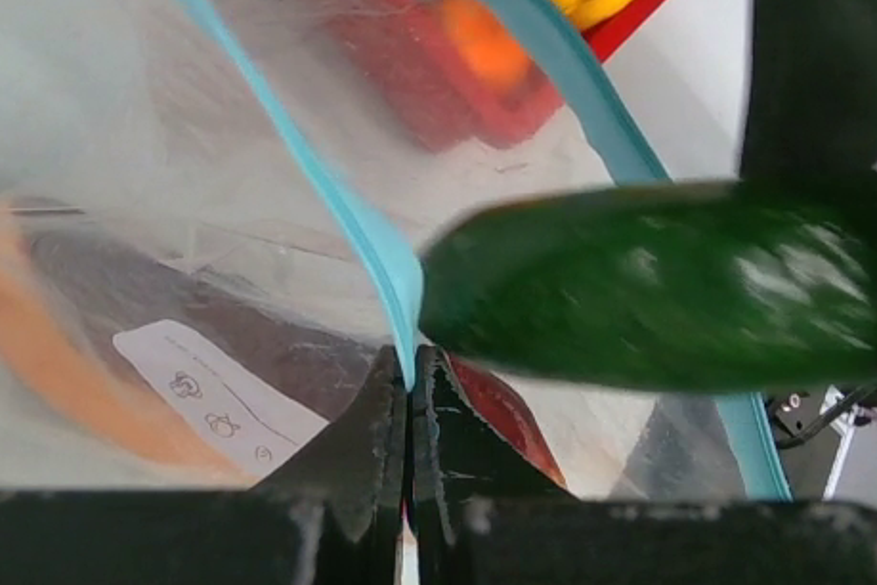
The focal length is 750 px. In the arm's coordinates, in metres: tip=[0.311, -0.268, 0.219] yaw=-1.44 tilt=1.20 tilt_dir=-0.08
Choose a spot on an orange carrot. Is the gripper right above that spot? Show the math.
Orange carrot: at (33, 337)
Where the gripper would land: (410, 364)
Gap right in the picture ≈ -0.065 m
Gap up in the picture ≈ 0.032 m
Picture right, in the arm's axes = (cos(yaw), sin(yaw)) = (cos(-1.44), sin(-1.44)) = (0.130, -0.991)
Picture up, in the arm's axes = (-sin(yaw), cos(yaw)) = (0.991, 0.130)
Move = gap right · picture right + gap up · picture up = -0.065 · (0.130, -0.991) + 0.032 · (0.991, 0.130) = (0.023, 0.069) m
Target = tip + move = (0.311, -0.268) + (0.023, 0.069) = (0.334, -0.199) m
Length of the move = √(0.023² + 0.069²) = 0.073 m
Lined up (within 0.02 m)? 0.073 ≥ 0.02, so no
